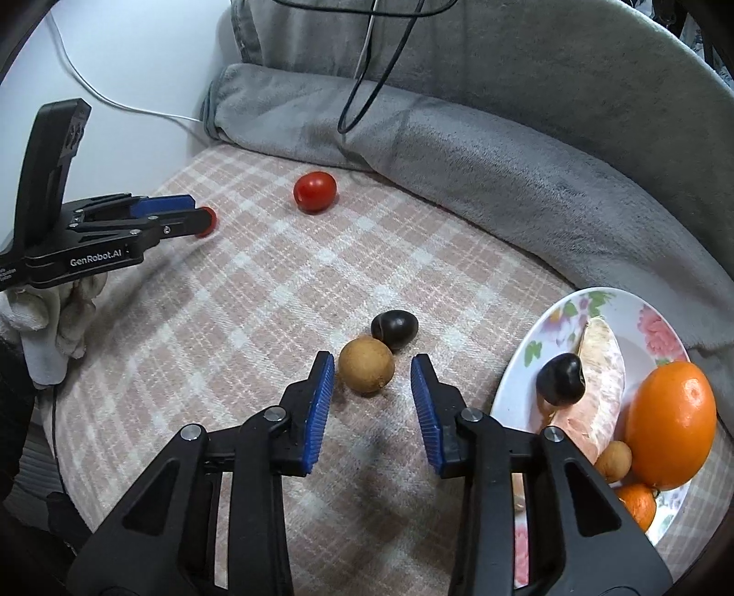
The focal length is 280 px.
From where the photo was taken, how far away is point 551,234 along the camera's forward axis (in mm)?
154

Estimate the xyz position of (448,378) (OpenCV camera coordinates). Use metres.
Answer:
(0.043, 0.047, 0.142)

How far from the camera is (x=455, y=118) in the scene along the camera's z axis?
0.538ft

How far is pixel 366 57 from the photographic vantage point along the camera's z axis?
0.189 metres

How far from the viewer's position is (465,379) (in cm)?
14.1

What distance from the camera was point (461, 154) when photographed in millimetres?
165

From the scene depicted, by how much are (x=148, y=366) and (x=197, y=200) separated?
16.8 cm

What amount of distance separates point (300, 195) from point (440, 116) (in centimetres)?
11.8

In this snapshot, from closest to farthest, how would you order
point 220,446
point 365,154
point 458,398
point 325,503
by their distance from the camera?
point 220,446 < point 458,398 < point 325,503 < point 365,154

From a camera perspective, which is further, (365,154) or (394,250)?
(365,154)

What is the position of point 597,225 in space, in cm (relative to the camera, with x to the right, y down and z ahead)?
(14.5, -4.1, 13.3)

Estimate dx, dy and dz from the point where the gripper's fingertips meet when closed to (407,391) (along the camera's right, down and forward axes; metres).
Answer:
(0.019, 0.016, 0.010)

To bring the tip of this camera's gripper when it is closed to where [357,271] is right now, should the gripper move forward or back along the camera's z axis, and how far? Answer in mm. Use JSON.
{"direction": "forward", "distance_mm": 51}

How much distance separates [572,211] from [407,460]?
0.567ft

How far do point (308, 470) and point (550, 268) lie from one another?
0.643 feet

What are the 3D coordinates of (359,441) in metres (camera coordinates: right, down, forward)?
(-0.005, 0.076, 0.127)

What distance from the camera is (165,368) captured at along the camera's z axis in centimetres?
14.6

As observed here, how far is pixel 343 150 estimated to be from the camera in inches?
8.89

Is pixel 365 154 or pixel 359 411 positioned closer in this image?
pixel 359 411

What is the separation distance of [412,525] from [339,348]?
0.105 meters

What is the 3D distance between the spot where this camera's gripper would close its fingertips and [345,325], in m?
0.039

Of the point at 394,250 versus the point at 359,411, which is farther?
the point at 394,250

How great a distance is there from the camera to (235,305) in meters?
0.171

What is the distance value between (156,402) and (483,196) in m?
0.258

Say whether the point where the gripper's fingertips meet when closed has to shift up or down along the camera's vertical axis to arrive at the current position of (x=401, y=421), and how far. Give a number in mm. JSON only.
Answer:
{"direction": "down", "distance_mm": 30}

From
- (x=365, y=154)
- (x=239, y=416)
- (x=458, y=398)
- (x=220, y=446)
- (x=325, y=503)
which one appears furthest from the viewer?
(x=365, y=154)

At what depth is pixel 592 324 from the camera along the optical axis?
0.118m
